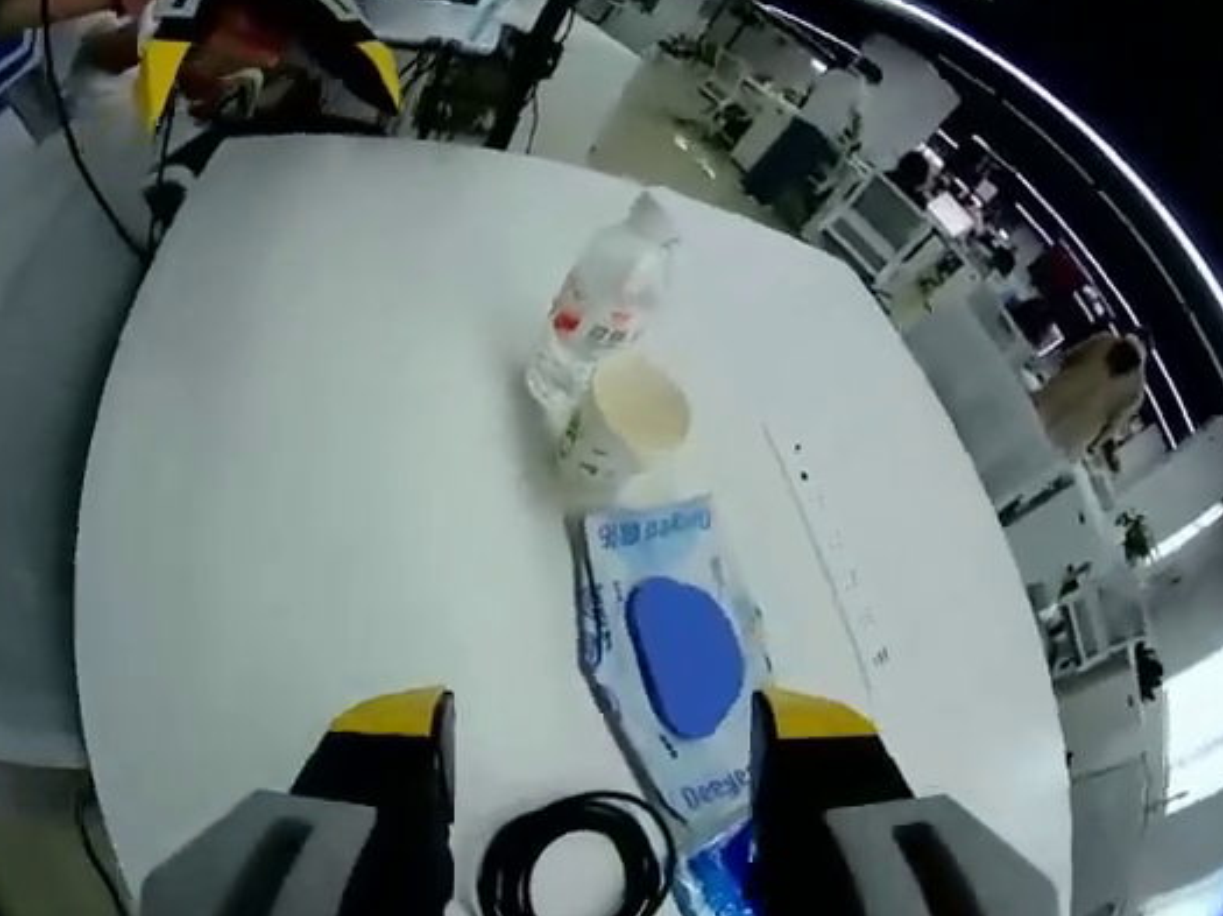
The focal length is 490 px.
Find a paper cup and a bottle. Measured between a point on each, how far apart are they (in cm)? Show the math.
Paper cup: at (630, 420), depth ≈ 28.1 cm
Bottle: at (616, 285), depth ≈ 27.0 cm
Gap in the image plane ≈ 7.9 cm
Depth gap = 28.1 - 27.0 = 1.1 cm
Total distance = √(gap in the image plane² + depth gap²) = √(7.9² + 1.1²) = 8.0 cm
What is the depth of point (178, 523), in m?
0.208
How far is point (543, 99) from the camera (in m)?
1.517
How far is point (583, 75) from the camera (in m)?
1.453
